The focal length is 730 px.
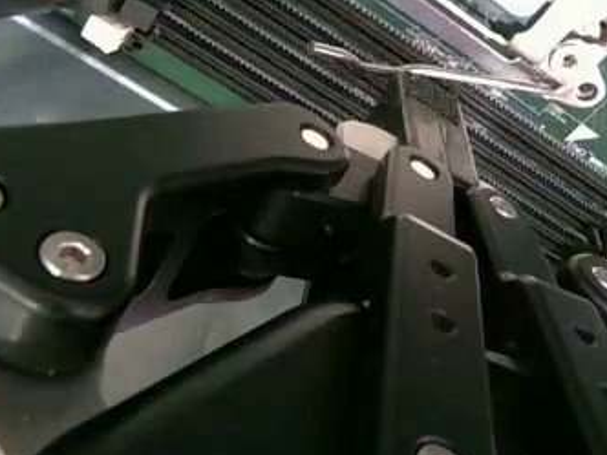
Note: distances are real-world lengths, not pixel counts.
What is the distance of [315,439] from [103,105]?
5.07 inches

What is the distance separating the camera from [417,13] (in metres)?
0.168

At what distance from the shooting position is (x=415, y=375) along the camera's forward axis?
7.4cm

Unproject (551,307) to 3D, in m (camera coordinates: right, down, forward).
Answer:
(0.033, 0.011, 0.096)

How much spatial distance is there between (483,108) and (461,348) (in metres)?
0.111

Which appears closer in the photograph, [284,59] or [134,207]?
[134,207]

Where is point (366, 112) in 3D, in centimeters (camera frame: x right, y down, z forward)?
(1.6, -3.0, 18.5)

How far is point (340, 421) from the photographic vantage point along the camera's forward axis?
2.96 inches

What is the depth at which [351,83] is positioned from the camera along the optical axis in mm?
181

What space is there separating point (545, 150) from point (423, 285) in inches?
4.46

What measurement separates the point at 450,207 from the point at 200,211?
4.1cm

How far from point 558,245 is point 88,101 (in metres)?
0.133

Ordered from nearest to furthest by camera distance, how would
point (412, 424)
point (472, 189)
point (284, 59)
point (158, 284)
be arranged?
point (412, 424), point (158, 284), point (472, 189), point (284, 59)

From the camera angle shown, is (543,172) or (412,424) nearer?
(412,424)

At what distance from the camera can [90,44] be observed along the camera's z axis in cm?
18.1

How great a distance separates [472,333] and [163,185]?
0.041 metres

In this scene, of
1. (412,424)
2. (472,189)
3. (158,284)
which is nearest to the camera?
(412,424)

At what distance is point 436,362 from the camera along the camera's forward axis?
0.077 metres

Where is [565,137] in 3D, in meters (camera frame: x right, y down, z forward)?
(0.070, -0.024, 0.187)

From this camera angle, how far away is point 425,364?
0.251ft

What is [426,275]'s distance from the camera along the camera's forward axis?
0.297 feet

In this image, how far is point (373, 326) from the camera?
83 mm

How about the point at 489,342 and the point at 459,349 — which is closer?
the point at 459,349
